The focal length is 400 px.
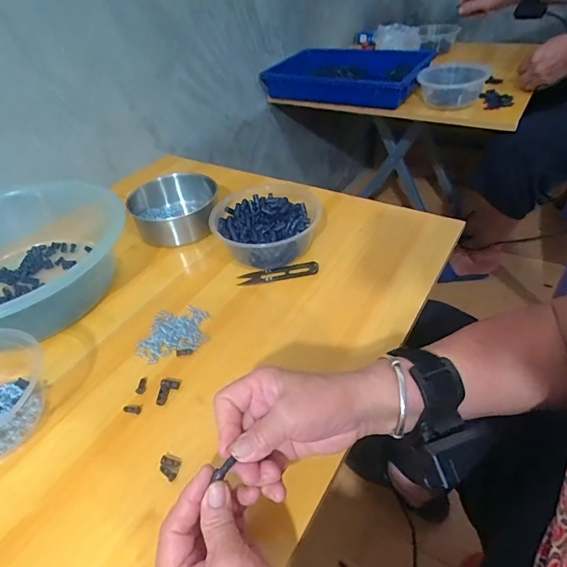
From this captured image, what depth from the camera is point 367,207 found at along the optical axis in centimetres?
57.0

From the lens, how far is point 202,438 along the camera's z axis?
1.164 ft

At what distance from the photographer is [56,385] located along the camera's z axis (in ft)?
1.332

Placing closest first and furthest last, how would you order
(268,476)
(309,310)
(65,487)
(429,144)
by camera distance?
1. (268,476)
2. (65,487)
3. (309,310)
4. (429,144)

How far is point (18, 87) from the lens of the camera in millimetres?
545

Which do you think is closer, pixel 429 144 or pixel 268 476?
pixel 268 476

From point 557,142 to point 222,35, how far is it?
2.135 feet

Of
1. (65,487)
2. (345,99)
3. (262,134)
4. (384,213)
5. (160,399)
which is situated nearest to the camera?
(65,487)

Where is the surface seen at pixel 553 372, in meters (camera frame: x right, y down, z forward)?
(0.197, 0.065, 0.295)

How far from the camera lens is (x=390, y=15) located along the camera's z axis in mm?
1089

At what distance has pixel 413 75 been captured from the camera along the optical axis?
30.63 inches

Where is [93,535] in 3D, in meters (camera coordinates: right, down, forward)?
(-0.144, 0.191, 0.306)

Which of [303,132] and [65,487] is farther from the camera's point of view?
[303,132]

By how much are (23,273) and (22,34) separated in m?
0.310

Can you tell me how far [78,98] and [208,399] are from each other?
512 millimetres

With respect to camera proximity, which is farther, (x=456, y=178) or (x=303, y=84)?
(x=456, y=178)

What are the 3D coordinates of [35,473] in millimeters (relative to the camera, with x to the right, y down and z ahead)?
(-211, 162, 342)

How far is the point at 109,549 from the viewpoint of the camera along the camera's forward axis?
0.299 m

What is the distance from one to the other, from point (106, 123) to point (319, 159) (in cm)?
60.8

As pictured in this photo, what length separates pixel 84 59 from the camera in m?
0.597

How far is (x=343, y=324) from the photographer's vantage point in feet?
1.429

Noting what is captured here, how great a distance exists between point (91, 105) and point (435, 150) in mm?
871

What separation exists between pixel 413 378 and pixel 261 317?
203 mm
